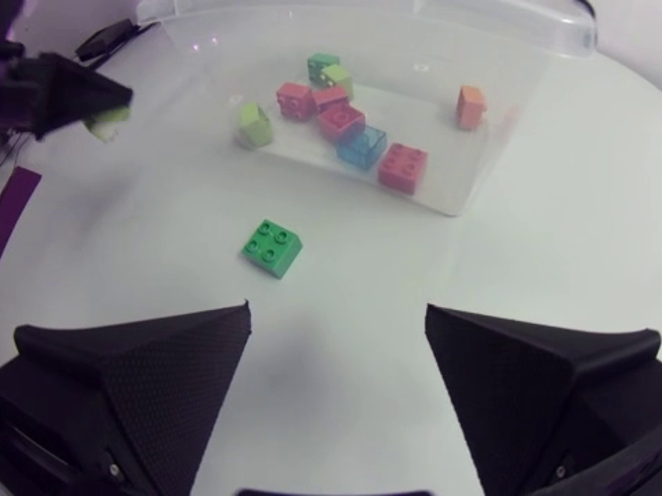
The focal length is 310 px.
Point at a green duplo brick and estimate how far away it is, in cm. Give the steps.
Pixel: (273, 247)
Endpoints: (253, 234), (292, 260)
Size in pixels = sqrt((292 - 253)^2 + (260 - 234)^2) = 47 px
Physical size ≈ 3.5 cm
Distance = focal length * physical size / size in pixels = 310 * 3.5 / 47 = 23.1 cm
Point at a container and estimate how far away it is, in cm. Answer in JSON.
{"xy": [231, 32], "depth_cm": 15.8}
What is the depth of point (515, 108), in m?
0.130
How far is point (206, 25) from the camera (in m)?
0.156
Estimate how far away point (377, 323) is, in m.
0.206
